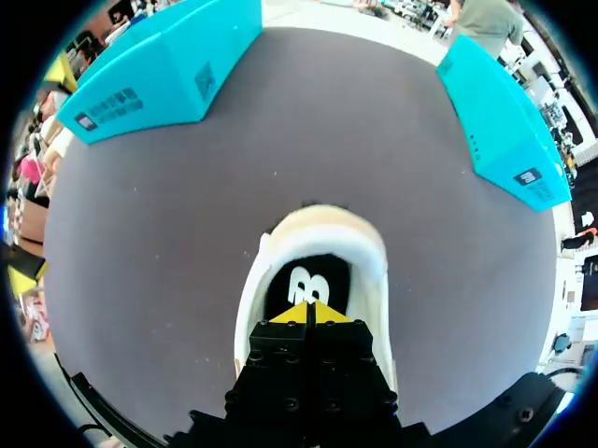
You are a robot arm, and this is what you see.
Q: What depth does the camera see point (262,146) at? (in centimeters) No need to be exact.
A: 20
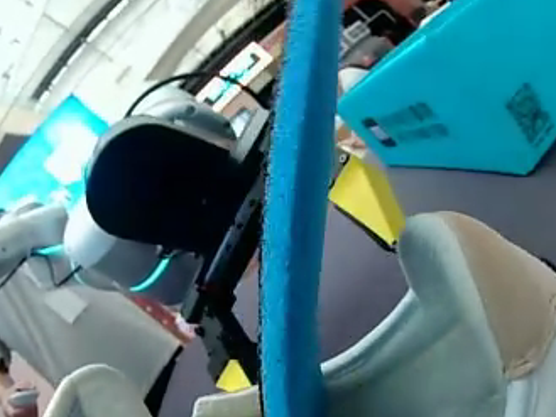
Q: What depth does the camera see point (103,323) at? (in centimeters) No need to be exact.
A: 80
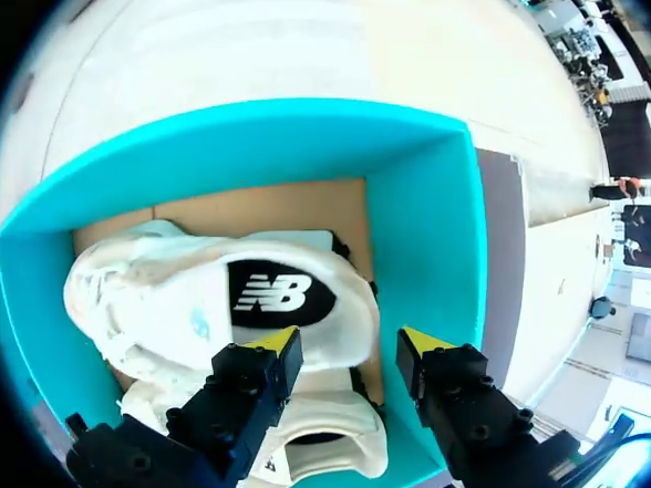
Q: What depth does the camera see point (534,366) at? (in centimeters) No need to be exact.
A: 172
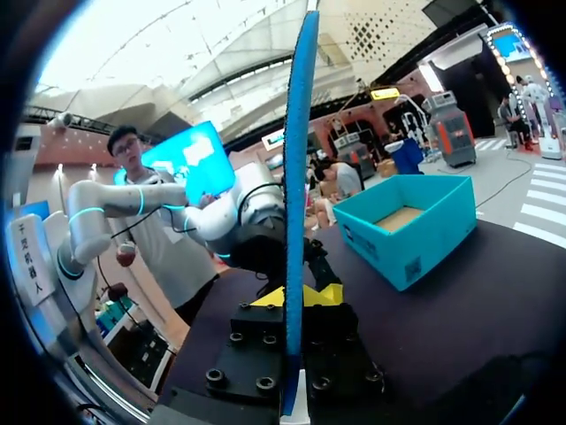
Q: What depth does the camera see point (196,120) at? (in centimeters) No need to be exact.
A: 484
